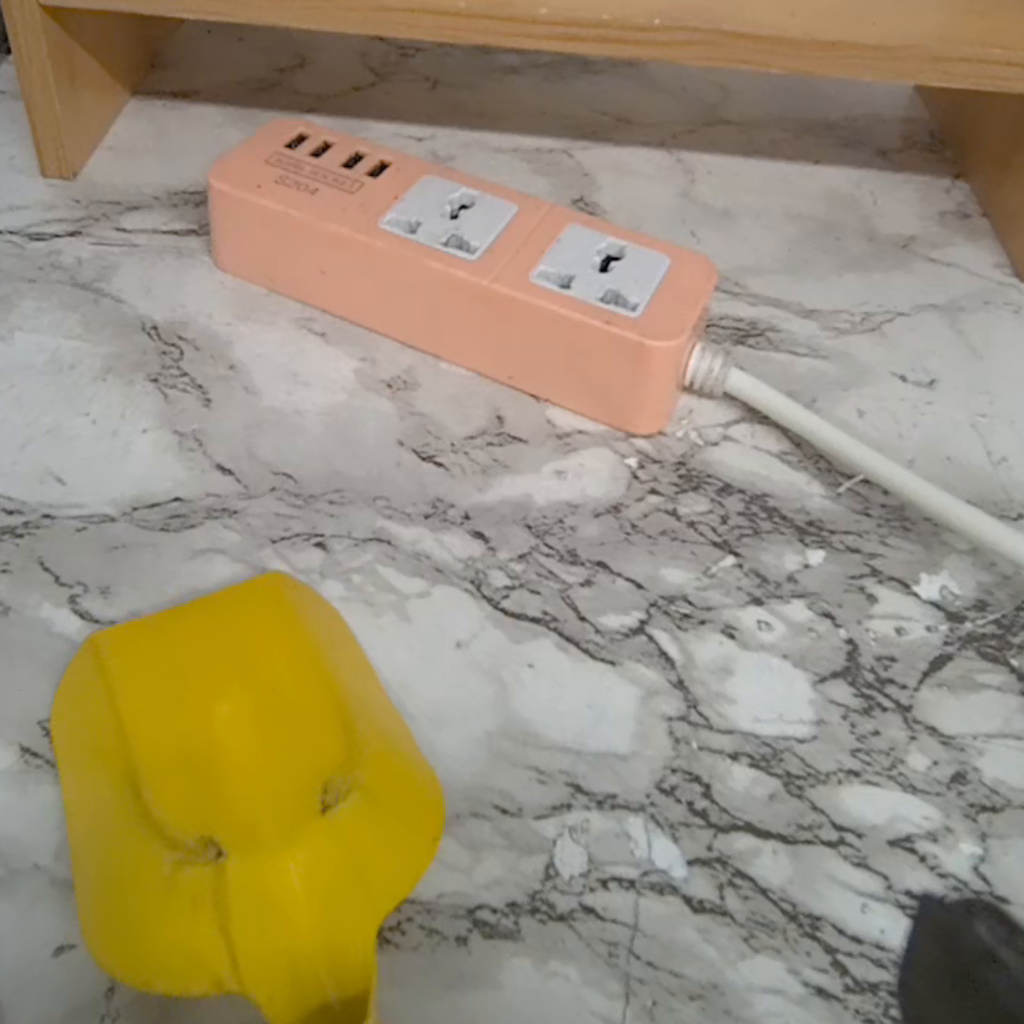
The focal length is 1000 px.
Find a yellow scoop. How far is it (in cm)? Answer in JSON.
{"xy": [249, 789], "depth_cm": 17.9}
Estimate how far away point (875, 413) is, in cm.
30.1
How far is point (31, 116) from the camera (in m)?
0.34
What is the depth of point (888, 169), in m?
0.40
